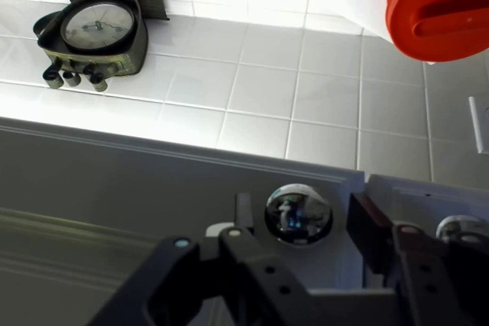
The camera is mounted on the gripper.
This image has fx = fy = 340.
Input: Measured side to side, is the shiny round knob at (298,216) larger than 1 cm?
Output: Yes.
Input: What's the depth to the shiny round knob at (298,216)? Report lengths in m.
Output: 0.169 m.
